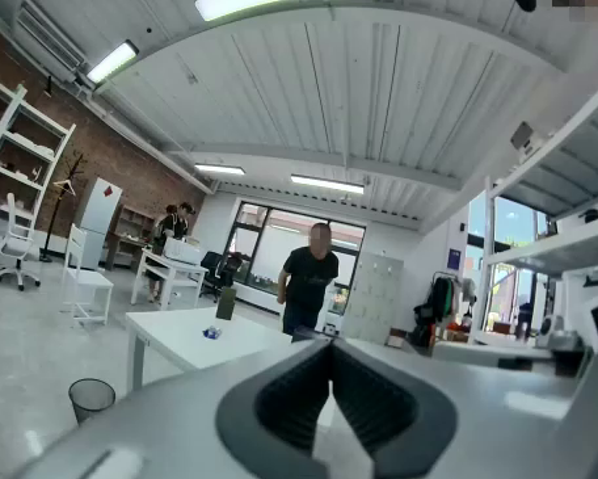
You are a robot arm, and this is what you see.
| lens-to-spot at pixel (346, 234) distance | 15.2 ft |
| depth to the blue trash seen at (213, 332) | 2.5 ft |
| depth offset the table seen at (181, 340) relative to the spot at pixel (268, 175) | -11.6 ft |
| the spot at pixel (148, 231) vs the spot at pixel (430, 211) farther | the spot at pixel (148, 231) |
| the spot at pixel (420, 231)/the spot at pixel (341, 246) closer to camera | the spot at pixel (420, 231) |
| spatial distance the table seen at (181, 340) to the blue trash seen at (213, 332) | 0.5 ft |
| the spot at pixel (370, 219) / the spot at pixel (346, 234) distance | 2.2 ft |
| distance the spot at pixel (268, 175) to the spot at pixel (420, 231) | 11.6 ft |
